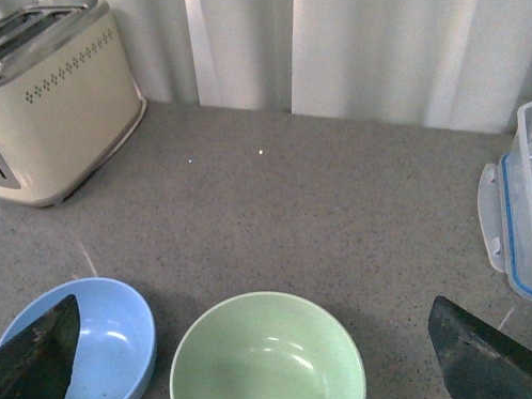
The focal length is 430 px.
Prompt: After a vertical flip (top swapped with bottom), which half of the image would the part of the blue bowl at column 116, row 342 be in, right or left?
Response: Left

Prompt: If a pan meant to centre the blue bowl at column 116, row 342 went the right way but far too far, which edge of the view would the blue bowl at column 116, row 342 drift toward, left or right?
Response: Right

